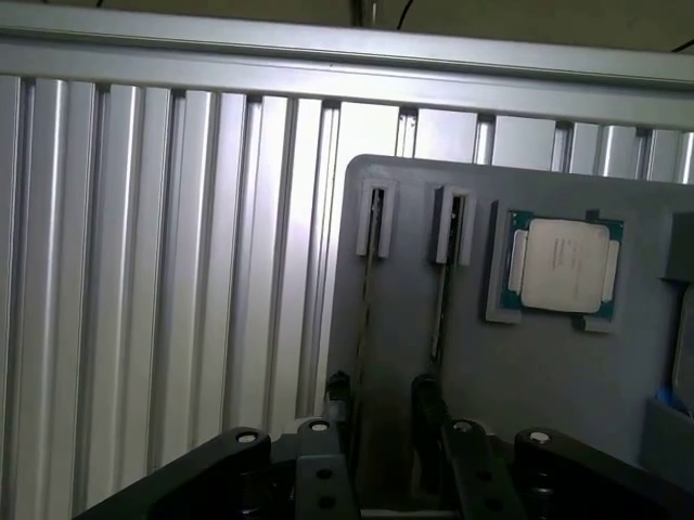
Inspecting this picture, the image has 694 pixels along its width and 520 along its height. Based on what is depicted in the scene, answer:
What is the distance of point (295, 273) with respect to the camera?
0.23m

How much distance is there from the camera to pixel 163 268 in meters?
0.23

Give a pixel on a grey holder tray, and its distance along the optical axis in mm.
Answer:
[564,379], 210 mm

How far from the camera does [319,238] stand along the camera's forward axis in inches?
8.82

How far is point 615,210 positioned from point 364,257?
0.403ft

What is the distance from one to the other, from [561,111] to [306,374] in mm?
189

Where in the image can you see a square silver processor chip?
(564,265)

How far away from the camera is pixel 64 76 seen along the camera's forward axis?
22.2 cm

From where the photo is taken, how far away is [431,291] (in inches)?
8.29

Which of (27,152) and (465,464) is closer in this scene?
(465,464)

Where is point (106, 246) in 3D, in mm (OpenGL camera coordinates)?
(-128, 10, -227)

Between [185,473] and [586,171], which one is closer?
[185,473]

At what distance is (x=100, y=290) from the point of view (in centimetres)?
22.8

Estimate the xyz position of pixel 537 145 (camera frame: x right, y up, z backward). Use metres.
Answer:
(0.097, 0.061, -0.215)

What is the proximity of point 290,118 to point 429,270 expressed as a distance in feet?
0.35

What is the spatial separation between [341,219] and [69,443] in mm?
193

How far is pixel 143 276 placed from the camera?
0.23 metres

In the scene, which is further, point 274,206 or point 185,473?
point 274,206

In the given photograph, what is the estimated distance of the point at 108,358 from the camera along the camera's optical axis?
0.754 feet
